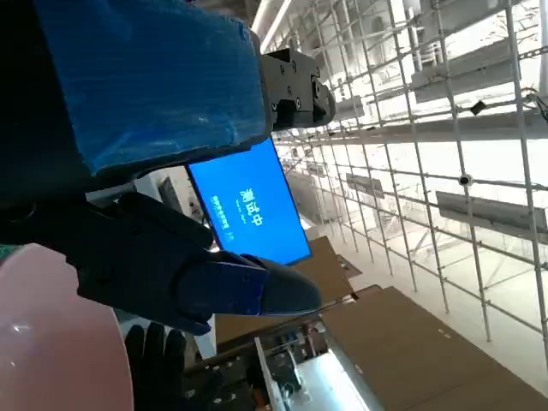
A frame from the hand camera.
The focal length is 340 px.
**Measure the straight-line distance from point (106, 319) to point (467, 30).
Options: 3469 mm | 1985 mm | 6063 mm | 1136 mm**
3469 mm

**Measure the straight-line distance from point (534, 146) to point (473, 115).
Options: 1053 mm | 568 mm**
568 mm

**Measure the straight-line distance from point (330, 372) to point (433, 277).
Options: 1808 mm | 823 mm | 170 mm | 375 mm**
1808 mm

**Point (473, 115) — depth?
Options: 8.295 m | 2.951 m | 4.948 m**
2.951 m

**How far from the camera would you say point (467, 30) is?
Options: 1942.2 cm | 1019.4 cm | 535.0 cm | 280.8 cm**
280.8 cm

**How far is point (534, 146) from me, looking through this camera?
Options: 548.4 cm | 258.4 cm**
258.4 cm

